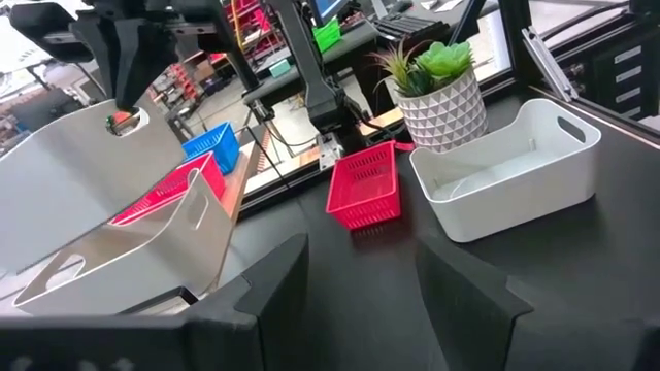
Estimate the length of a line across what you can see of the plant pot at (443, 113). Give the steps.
True size ≈ 12.4 cm
Edge pixels: (408, 130), (481, 99)
Apparent size = √((481 - 408)² + (130 - 99)²) = 79 px
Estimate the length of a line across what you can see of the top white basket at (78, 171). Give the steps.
True size ≈ 8.0 cm
Edge pixels: (43, 127), (100, 222)
Apparent size = √((100 - 43)² + (222 - 127)²) = 111 px
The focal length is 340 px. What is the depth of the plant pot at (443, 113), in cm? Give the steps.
Distance = focal length · true size / apparent size = 340 · 12.4 / 79 = 53.4 cm
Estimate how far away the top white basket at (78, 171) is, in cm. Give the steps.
Distance = focal length · true size / apparent size = 340 · 8.0 / 111 = 24.5 cm
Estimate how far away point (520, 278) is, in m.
0.357
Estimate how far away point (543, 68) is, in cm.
57.3
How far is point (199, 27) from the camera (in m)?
0.309
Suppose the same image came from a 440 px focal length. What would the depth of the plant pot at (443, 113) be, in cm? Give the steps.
Distance = focal length · true size / apparent size = 440 · 12.4 / 79 = 69.1 cm
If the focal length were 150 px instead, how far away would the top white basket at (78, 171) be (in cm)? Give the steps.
Distance = focal length · true size / apparent size = 150 · 8.0 / 111 = 10.8 cm
